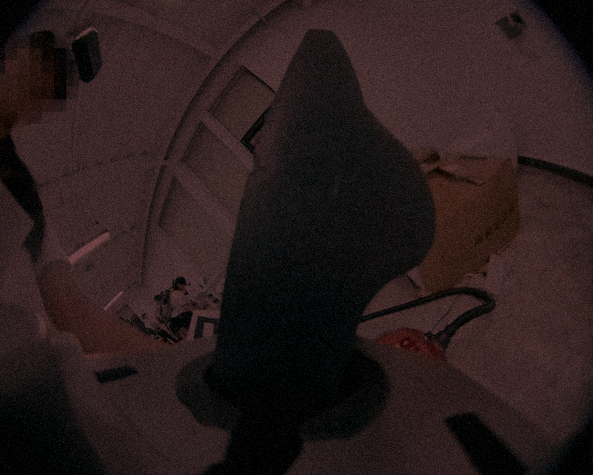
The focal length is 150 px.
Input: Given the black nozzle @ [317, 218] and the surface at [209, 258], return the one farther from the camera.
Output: the surface at [209, 258]
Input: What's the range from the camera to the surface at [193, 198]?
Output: It's about 2236mm away.
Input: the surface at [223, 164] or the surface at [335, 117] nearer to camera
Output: The surface at [335, 117] is closer.
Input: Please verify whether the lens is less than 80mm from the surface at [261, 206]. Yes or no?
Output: yes
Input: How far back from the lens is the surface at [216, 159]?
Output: 1911mm, roughly.
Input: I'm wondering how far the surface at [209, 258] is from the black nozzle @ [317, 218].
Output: Estimated: 3265mm.
